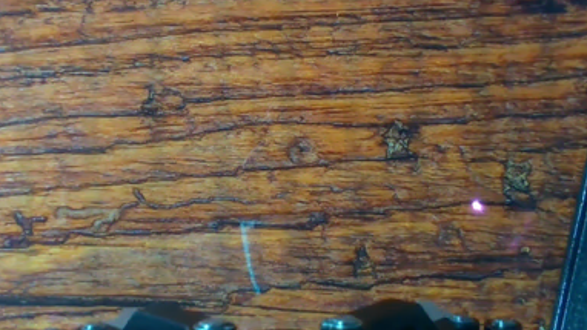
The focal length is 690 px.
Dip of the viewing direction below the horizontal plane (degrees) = 85
